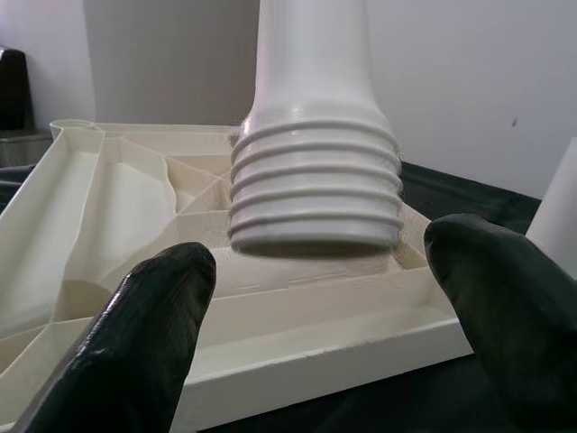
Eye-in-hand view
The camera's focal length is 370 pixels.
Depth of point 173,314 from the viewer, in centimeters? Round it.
Around 7 cm.
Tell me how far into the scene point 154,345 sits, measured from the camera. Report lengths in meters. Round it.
Depth: 0.06 m.
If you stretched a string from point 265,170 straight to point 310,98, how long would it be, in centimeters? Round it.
I get 2 cm.
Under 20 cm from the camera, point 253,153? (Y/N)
Y
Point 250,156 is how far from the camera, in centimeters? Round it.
Its depth is about 9 cm.
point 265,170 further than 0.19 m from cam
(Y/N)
N
